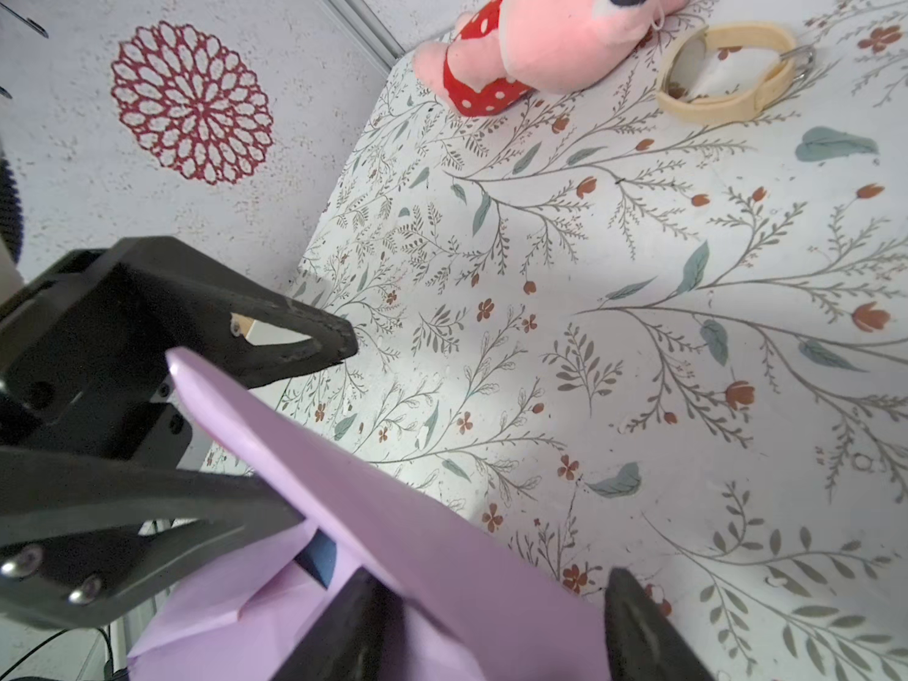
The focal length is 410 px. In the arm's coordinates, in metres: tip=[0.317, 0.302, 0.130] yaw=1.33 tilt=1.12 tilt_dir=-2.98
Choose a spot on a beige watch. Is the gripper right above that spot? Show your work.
Beige watch: at (729, 108)
Going straight down, the gripper lands at: (491, 590)
Gap right in the picture ≈ 0.086 m
Gap up in the picture ≈ 0.209 m
Picture right, in the arm's axes = (cos(yaw), sin(yaw)) = (cos(1.33), sin(1.33)) = (0.238, 0.971)
Picture up, in the arm's axes = (-sin(yaw), cos(yaw)) = (-0.971, 0.238)
Move = gap right × picture right + gap up × picture up = 0.086 × (0.238, 0.971) + 0.209 × (-0.971, 0.238) = (-0.182, 0.133) m
Target = tip + move = (0.317, 0.302) + (-0.182, 0.133) = (0.135, 0.435) m
Distance to move = √((-0.182)² + 0.133²) = 0.225 m
Lined up (within 0.02 m)? 0.225 ≥ 0.02, so no
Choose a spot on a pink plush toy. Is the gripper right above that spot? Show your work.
Pink plush toy: at (525, 44)
Going straight down, the gripper lands at: (491, 590)
Gap right in the picture ≈ -0.003 m
Gap up in the picture ≈ 0.297 m
Picture right, in the arm's axes = (cos(yaw), sin(yaw)) = (cos(1.33), sin(1.33)) = (0.238, 0.971)
Picture up, in the arm's axes = (-sin(yaw), cos(yaw)) = (-0.971, 0.238)
Move = gap right × picture right + gap up × picture up = -0.003 × (0.238, 0.971) + 0.297 × (-0.971, 0.238) = (-0.289, 0.068) m
Target = tip + move = (0.317, 0.302) + (-0.289, 0.068) = (0.028, 0.370) m
Distance to move = √((-0.289)² + 0.068²) = 0.297 m
Lined up (within 0.02 m)? 0.297 ≥ 0.02, so no
